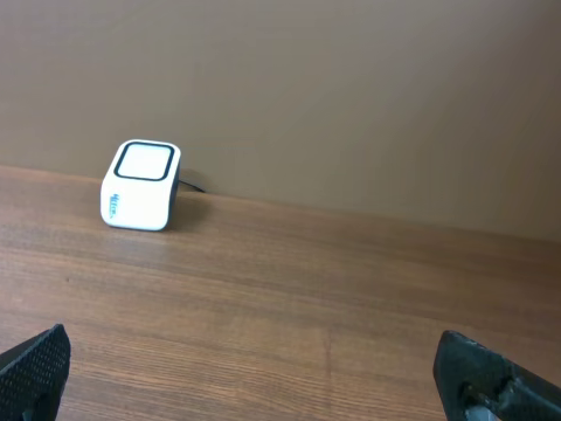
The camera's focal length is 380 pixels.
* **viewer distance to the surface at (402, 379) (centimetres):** 33.7
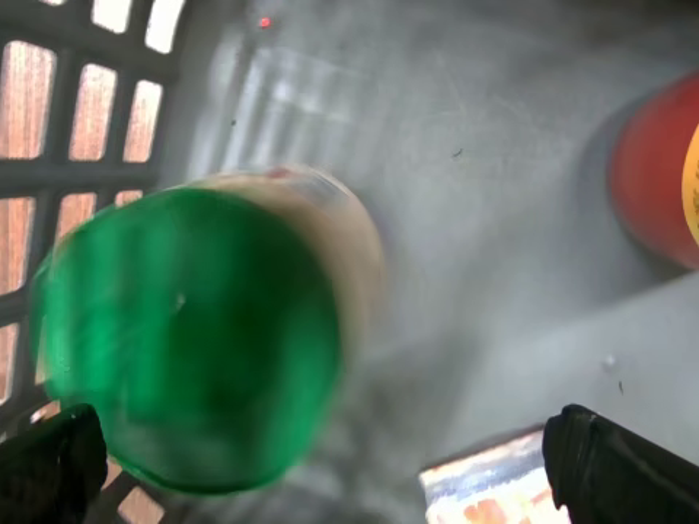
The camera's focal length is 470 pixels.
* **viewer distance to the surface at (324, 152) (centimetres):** 17.0
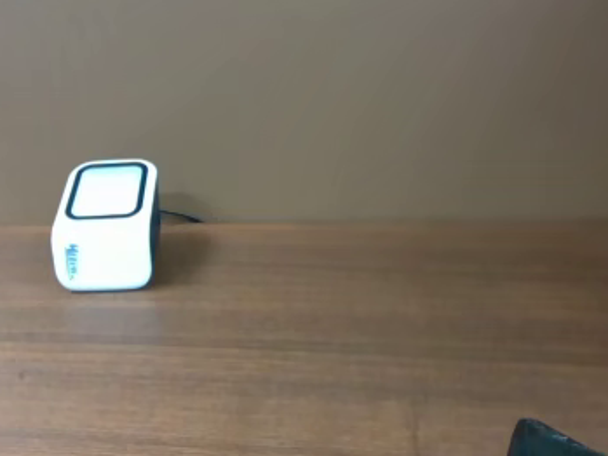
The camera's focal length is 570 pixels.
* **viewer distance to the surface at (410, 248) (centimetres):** 57.1
